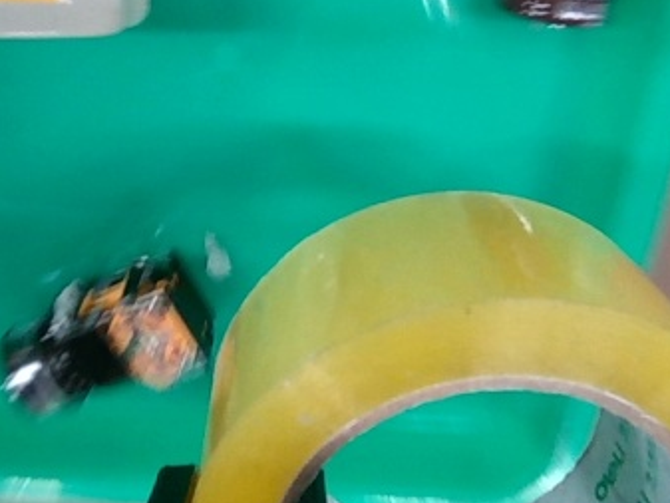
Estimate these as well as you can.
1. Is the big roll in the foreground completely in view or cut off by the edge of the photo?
It is cut off by the edge of the photo.
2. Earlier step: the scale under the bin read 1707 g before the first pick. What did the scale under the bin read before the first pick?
The scale read 1707 g before the first pick.
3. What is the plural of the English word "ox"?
The plural of "ox" is "oxen".
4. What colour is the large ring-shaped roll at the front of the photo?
It is a see-through yellow.
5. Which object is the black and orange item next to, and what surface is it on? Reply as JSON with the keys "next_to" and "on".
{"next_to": "roll of tape", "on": "green surface"}
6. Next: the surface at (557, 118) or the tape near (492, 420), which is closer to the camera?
the surface at (557, 118)
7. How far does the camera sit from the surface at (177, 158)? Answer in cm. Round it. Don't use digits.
twenty-five centimetres
